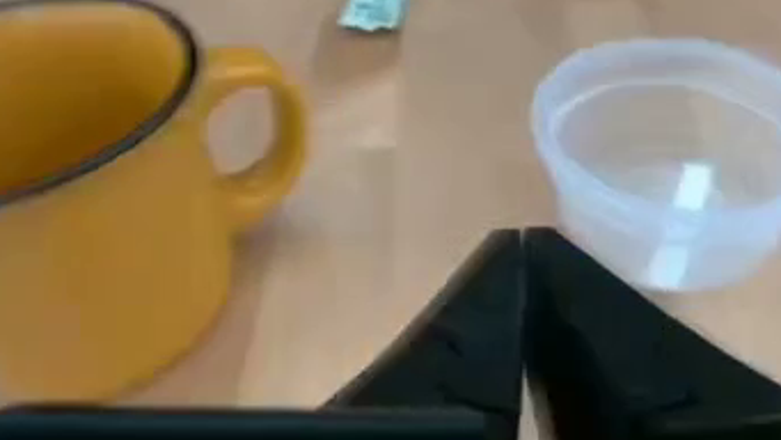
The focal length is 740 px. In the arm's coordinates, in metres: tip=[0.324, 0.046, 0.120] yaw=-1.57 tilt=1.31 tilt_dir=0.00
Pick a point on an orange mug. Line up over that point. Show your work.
Orange mug: pixel (1, 140)
Spot straight below the gripper: below the image
Error right in the image ≈ -0.173 m
Error up in the image ≈ 0.135 m
Image right, in the arm's axes = (cos(yaw), sin(yaw)) = (cos(-1.57), sin(-1.57)) = (0.001, -1.000)
Image up, in the arm's axes = (-sin(yaw), cos(yaw)) = (1.000, 0.001)
Move = error right * image right + error up * image up = -0.173 * (0.001, -1.000) + 0.135 * (1.000, 0.001) = (0.135, 0.173) m
Target = tip + move = (0.324, 0.046) + (0.135, 0.173) = (0.459, 0.219) m
Length of the move = sqrt(0.135^2 + 0.173^2) = 0.219 m
Already lined up (within 0.02 m)? 0.219 >= 0.02, so no
